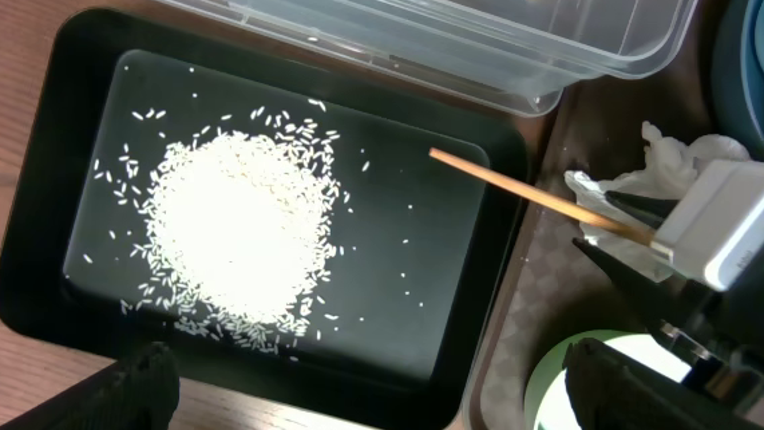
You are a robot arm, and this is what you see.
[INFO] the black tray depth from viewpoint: 281 mm
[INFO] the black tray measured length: 278 mm
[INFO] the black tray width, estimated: 198 mm
